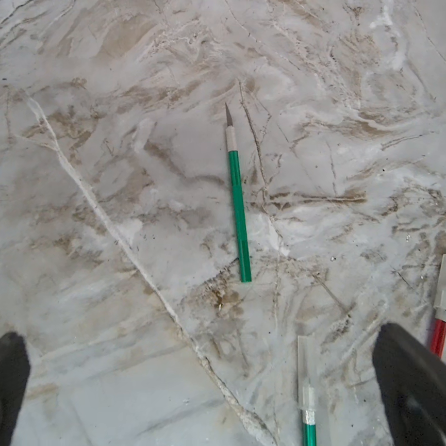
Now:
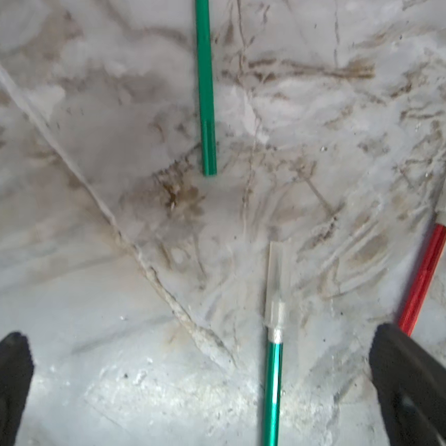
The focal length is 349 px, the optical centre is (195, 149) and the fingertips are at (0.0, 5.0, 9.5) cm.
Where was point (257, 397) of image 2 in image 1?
out of view
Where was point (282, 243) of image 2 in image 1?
[307, 337]
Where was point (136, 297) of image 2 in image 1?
[195, 383]
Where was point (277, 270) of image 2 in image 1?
[305, 360]
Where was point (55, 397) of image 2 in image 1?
out of view
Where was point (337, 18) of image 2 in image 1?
[332, 160]
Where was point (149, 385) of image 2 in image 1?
out of view
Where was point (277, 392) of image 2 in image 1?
out of view
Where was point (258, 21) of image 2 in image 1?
[274, 166]
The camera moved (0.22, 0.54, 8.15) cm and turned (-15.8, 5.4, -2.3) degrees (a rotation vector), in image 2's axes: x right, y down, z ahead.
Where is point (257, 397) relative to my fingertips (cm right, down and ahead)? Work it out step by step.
Match in image 1: out of view, so can't triangulate
Estimated depth ≈ 18.4 cm
Right of the camera ≈ 3.3 cm
Down from the camera ≈ 12.2 cm
Offset = (right, down, depth) - fingertips = (3.3, 12.2, 18.4) - (0.0, 5.0, 9.5) = (3.3, 7.2, 8.9) cm
Is that point where the fingertips would close? no
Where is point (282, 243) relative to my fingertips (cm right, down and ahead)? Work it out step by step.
Match in image 1: (307, 337)
Lens distortion: small
Without the rotation = (307, 337) rotated by (15.8, -5.4, 2.3) degrees = (258, 227)
Parallax in x = 258 - 282 = -24 px
Pixels from centre = 258 - 195 = 63 px
Depth = (focal length × move right - pixels from centre × move ahead) / parallax = (349 × 0.22 - 63 × 8.15) / (-24) = (76.78 - 513.45) / (-24) = -436.67 / (-24) = 18.2 cm
Right of the camera ≈ 4.6 cm
Down from the camera ≈ 4.6 cm
Offset = (right, down, depth) - fingertips = (4.6, 4.6, 18.2) - (0.0, 5.0, 9.5) = (4.6, -0.4, 8.7) cm
Is that point where the fingertips would close? no
